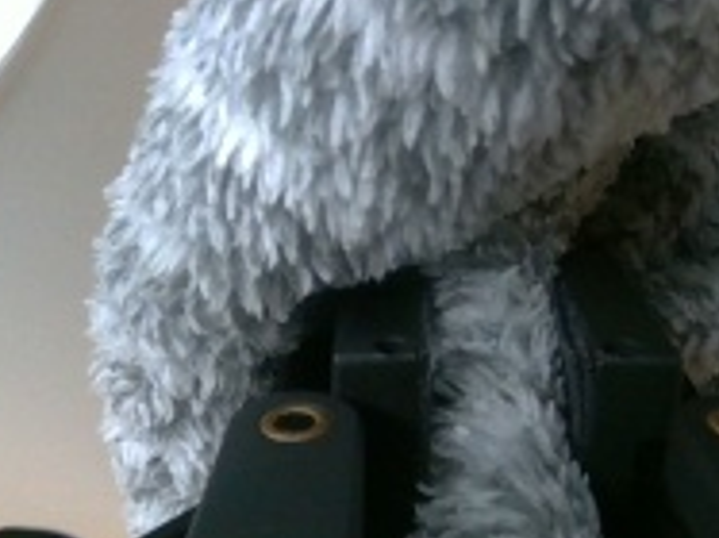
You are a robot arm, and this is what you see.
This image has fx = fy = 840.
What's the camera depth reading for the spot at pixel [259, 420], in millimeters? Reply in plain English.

Roughly 74 mm.

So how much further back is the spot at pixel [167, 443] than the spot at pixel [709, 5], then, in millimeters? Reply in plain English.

Roughly 30 mm farther from the camera.

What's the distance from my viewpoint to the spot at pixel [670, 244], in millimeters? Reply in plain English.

Around 105 mm.

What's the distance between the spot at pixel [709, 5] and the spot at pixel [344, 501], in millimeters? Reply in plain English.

approx 47 mm

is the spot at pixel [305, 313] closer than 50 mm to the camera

no

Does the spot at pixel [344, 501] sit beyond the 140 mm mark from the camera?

no

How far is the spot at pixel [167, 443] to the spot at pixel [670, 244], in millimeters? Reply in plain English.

Close to 66 mm.

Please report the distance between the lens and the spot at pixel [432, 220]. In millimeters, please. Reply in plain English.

The camera is 78 mm from the spot at pixel [432, 220].

